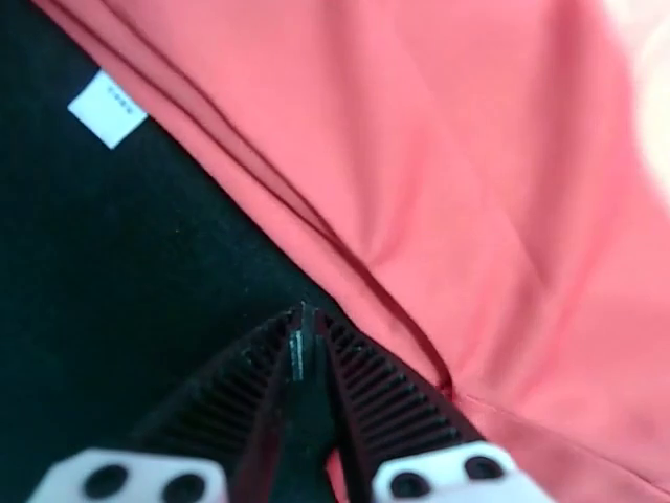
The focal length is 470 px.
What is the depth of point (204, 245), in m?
0.150
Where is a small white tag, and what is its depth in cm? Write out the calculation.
Pixel: (108, 108)
Edges: (84, 88), (129, 133)
Size in pixels = sqrt((129 - 84)^2 + (133 - 88)^2) = 64 px
Actual size ≈ 1.8 cm
Distance from the camera = focal length * actual size / size in pixels = 470 * 1.8 / 64 = 13.2 cm
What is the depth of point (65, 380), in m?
0.168
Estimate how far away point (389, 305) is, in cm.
15.3
